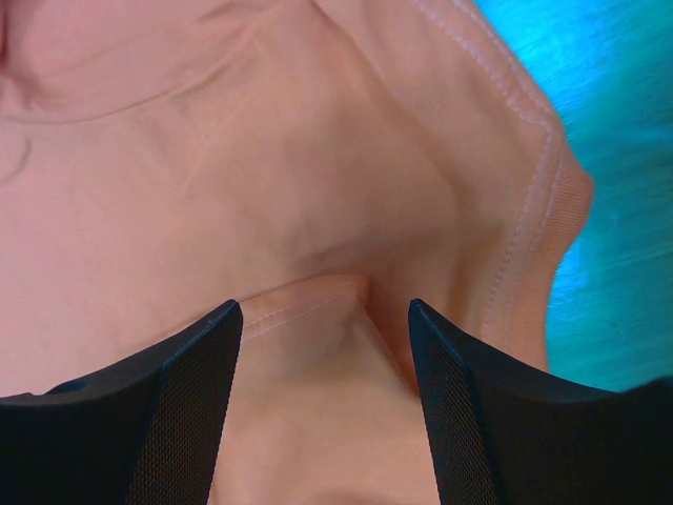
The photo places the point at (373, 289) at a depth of 174 millimetres.
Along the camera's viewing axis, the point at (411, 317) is 153 millimetres out.
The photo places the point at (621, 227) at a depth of 148 millimetres.
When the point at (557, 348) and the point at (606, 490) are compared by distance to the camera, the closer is the point at (606, 490).
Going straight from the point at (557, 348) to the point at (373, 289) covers 79 millimetres.
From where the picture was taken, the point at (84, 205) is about 189 millimetres away.
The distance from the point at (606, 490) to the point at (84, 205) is 211 millimetres.
